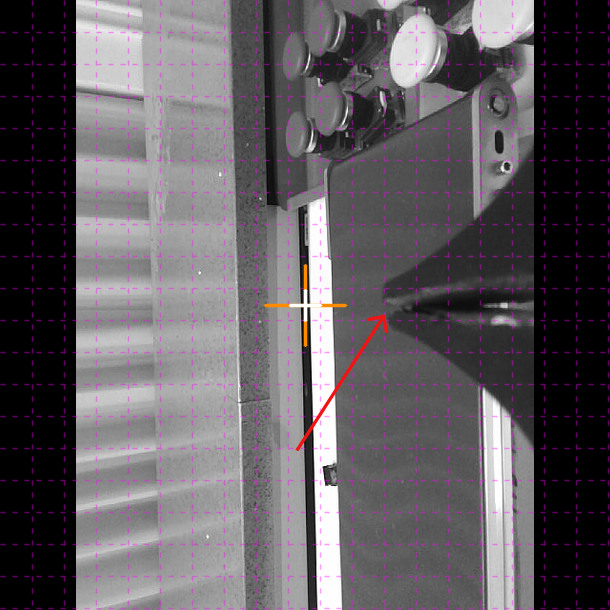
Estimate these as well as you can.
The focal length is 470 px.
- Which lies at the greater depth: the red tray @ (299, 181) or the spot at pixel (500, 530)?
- the red tray @ (299, 181)
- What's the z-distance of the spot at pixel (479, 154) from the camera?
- 0.239 m
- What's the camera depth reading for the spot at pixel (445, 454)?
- 0.273 m
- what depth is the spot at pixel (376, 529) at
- 0.339 m
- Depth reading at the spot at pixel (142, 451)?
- 0.971 m
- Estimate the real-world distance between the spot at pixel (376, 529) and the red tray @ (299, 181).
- 0.373 m
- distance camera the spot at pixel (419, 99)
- 0.333 m
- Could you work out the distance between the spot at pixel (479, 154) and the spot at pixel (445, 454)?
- 0.165 m
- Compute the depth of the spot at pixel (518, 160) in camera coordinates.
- 0.243 m
